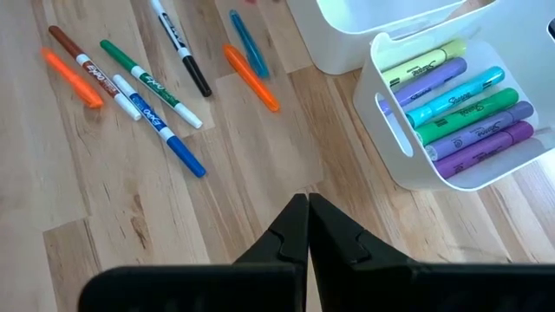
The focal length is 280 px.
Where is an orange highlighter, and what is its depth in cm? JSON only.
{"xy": [236, 59], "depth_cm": 28.9}
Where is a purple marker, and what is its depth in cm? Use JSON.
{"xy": [432, 81], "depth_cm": 28.0}
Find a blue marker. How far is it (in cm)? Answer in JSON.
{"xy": [166, 134], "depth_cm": 26.5}
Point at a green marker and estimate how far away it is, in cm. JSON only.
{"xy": [124, 60], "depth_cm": 28.2}
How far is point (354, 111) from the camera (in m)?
0.292
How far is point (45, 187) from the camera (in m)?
0.259
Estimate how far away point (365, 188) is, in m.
0.274
